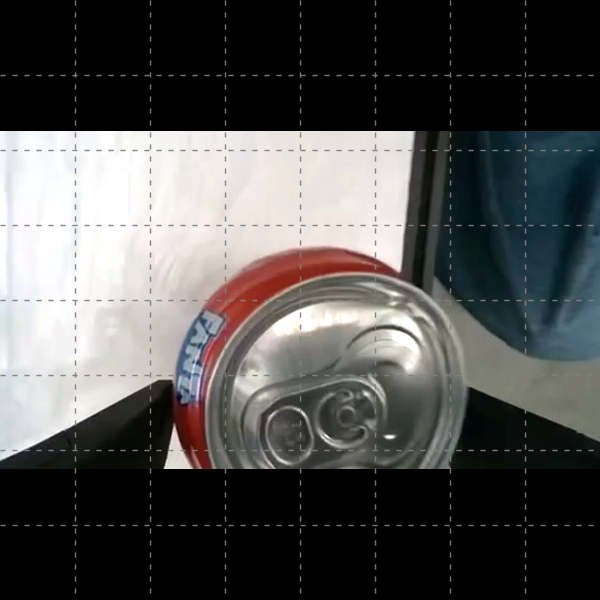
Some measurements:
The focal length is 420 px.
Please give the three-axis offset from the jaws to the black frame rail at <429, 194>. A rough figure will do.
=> right 73 mm, up 46 mm and forward 121 mm
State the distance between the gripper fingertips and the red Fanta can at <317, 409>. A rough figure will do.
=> 27 mm
